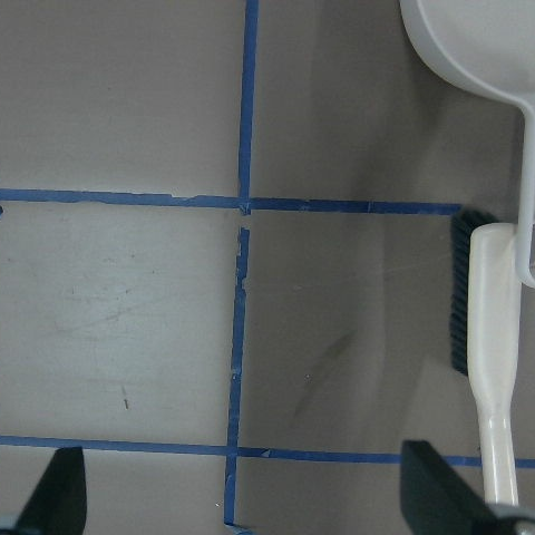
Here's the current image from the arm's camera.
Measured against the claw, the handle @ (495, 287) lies right.
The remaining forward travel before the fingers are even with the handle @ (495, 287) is 24.4 centimeters.
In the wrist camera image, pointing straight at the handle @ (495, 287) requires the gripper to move up.
